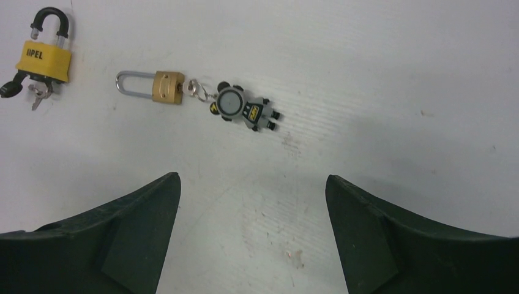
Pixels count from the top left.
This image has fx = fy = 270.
Q1. Checking alignment with the padlock @ 44,64: does the arm go left or right?
A1. left

Q2. Along the approach direction, how far is the padlock @ 44,64 past the fingertips?
A2. 16.5 cm

